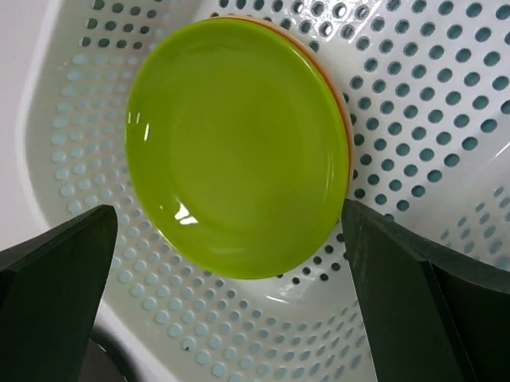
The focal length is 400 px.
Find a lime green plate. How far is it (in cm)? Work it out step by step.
Pixel: (236, 143)
Edge pixels: (237, 18), (237, 278)
Size in pixels = 278 - 18 = 260 px
Actual size ≈ 14.8 cm
Depth = focal length * actual size / size in pixels = 400 * 14.8 / 260 = 22.8 cm
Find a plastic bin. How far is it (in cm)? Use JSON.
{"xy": [440, 28], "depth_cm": 19.2}
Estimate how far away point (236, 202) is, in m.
0.240
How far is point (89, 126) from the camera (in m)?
0.264
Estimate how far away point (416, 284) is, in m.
0.086
